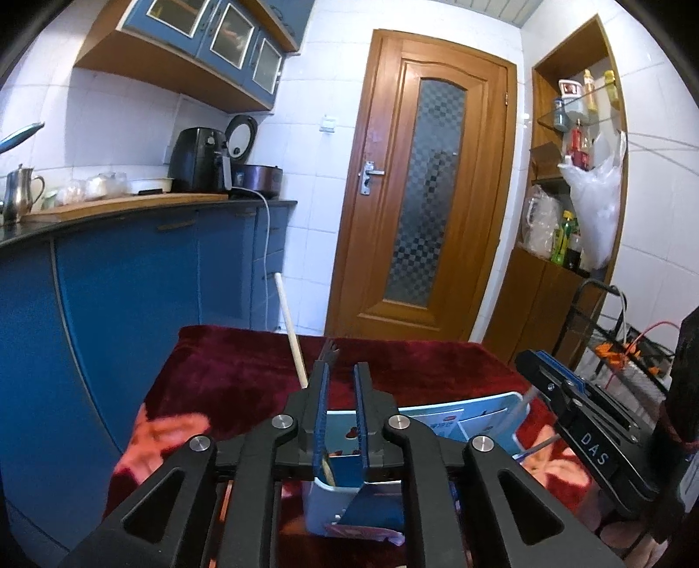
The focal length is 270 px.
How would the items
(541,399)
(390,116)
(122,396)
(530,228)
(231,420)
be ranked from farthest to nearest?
(390,116) > (530,228) > (122,396) > (541,399) > (231,420)

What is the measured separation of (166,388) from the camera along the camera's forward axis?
271mm

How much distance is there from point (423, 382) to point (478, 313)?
1230 millimetres

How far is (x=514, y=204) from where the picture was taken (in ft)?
3.911

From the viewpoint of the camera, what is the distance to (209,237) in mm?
763

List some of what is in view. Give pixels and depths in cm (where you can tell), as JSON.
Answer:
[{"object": "dark counter", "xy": [131, 210], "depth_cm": 41.0}, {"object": "light blue utensil holder", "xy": [332, 494], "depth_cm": 11.8}, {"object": "kettle", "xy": [20, 190]}, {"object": "wire rack", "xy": [621, 345]}, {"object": "dark red cloth-covered table", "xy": [236, 372], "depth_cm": 33.6}, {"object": "air fryer", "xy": [199, 160], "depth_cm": 82.2}]

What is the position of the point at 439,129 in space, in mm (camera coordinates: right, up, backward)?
(498, 883, -1140)

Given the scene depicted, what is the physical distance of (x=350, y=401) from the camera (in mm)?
327

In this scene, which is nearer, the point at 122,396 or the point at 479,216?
the point at 122,396

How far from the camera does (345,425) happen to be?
0.176 metres

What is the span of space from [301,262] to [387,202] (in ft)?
1.918

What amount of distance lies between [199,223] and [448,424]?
781mm

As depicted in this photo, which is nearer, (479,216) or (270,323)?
(479,216)

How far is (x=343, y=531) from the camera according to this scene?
0.429 feet

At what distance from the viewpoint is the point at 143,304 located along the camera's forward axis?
20.77 inches

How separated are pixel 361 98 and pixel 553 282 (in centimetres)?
125.8

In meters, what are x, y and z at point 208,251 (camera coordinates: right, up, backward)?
(-0.429, 0.151, -0.774)

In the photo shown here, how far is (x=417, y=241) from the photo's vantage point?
1.366 metres
